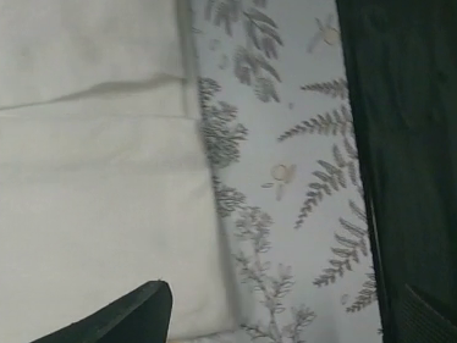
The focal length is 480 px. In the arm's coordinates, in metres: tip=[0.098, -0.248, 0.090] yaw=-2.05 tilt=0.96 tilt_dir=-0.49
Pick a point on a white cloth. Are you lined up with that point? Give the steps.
White cloth: pixel (16, 21)
Where the gripper would land if lowered straight down: (279, 288)
Error right in the picture ~ -0.132 m
Error up in the picture ~ 0.131 m
Picture right, in the arm's axes = (cos(yaw), sin(yaw)) = (cos(-2.05), sin(-2.05)) = (-0.461, -0.887)
Picture up, in the arm's axes = (-sin(yaw), cos(yaw)) = (0.887, -0.461)
Move = error right * picture right + error up * picture up = -0.132 * (-0.461, -0.887) + 0.131 * (0.887, -0.461) = (0.177, 0.057) m
Target = tip + move = (0.098, -0.248) + (0.177, 0.057) = (0.275, -0.191) m
Distance to move = sqrt(0.177**2 + 0.057**2) = 0.186 m
Lined up (within 0.02 m)? 0.186 >= 0.02, so no
